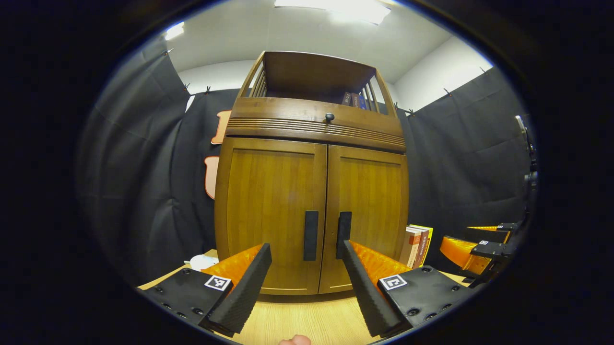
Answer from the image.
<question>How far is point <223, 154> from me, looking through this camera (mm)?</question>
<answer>Approx. 359 mm.</answer>
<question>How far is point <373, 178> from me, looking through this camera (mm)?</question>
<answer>Approx. 413 mm.</answer>
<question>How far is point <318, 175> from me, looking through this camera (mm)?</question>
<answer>Approx. 393 mm.</answer>
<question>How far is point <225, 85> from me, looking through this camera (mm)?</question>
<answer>Approx. 1040 mm.</answer>
